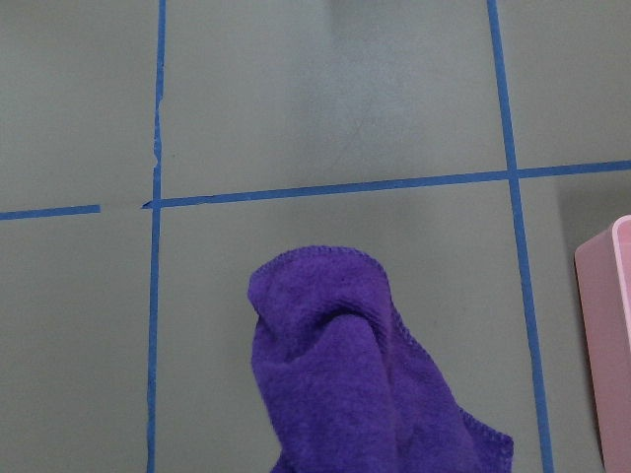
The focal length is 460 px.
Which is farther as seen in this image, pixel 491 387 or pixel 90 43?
pixel 90 43

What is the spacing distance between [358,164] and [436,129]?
94 millimetres

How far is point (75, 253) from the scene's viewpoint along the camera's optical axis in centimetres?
54.3

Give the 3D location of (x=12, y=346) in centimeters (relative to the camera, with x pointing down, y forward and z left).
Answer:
(13.1, 53.5, 35.9)

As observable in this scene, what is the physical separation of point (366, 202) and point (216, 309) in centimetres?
20.5

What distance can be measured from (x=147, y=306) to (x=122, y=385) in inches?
3.55

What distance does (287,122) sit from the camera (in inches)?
21.03

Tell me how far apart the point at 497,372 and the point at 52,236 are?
528 mm

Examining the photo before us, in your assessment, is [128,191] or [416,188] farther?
[128,191]

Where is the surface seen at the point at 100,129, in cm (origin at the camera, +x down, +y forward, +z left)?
(-13.2, 56.8, 27.0)

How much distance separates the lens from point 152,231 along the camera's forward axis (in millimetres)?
535

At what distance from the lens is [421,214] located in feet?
1.621

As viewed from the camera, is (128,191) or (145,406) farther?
(128,191)

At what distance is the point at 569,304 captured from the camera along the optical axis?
1.502 ft

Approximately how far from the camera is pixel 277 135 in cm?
53.3

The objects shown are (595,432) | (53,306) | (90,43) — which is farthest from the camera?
(90,43)

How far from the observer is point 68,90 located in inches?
23.00

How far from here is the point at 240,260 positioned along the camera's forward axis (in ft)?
1.687

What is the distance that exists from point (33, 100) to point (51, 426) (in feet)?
1.327

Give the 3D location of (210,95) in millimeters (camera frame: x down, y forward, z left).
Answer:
(-170, 554, 129)

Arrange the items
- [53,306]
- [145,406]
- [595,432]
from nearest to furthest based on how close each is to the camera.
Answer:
[595,432] → [145,406] → [53,306]

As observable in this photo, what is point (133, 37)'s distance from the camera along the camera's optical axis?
584 millimetres

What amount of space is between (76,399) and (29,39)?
47.1 cm
